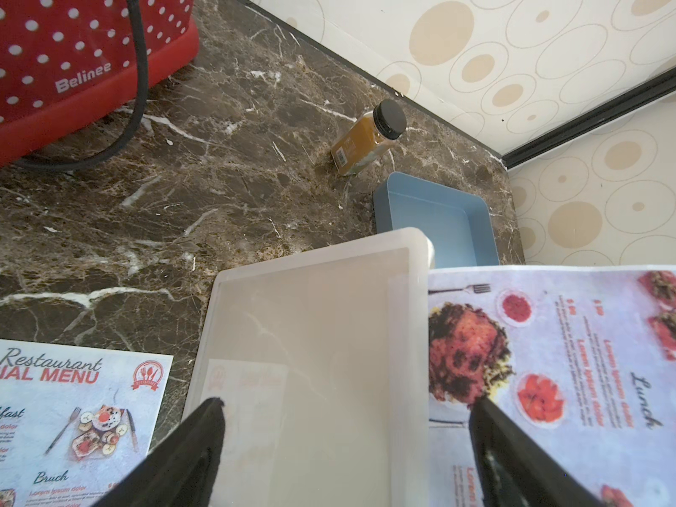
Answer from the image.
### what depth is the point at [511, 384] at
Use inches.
4.3 in

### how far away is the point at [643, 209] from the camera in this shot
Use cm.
56.5 cm

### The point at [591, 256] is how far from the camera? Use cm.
62.3 cm

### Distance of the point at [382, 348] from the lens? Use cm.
14.1 cm

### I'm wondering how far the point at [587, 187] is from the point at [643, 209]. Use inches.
4.3 in

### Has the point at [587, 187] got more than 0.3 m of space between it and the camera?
Yes

